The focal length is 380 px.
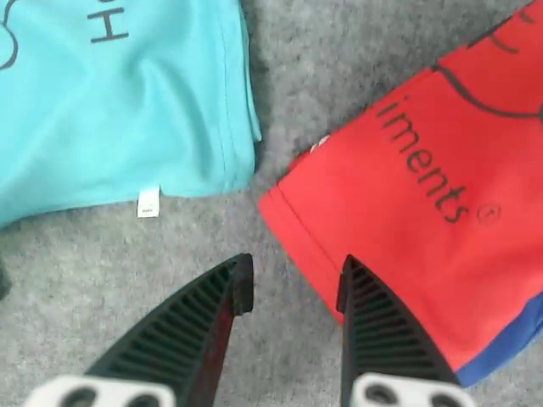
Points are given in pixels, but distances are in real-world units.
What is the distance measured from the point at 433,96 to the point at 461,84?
0.51 inches

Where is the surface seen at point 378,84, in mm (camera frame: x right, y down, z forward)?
(57, -69, 221)

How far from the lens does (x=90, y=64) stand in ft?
0.63

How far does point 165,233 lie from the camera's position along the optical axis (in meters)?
0.24

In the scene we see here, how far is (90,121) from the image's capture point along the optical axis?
20.2cm

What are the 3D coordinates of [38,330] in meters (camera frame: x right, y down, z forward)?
(-0.161, 0.085, 0.256)

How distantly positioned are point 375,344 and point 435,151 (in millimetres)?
133

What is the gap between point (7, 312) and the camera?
25.1 cm

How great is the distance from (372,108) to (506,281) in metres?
0.11

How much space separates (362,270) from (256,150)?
0.12 metres

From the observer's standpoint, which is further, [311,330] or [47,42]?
[311,330]

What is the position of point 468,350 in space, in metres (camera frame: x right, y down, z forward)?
(0.101, 0.078, 0.204)

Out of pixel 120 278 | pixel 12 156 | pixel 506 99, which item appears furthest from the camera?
pixel 120 278

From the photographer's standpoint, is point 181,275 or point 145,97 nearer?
point 145,97

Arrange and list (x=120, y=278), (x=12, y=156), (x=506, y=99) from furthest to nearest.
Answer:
(x=120, y=278)
(x=12, y=156)
(x=506, y=99)

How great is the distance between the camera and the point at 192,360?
0.276 ft

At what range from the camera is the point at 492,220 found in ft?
0.64

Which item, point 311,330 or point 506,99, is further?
point 311,330

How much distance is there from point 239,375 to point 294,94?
19.5 cm

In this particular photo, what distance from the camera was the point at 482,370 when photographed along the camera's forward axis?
21.8 cm

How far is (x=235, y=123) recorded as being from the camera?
206 mm

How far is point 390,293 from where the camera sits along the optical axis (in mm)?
108

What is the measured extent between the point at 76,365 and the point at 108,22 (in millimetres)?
221
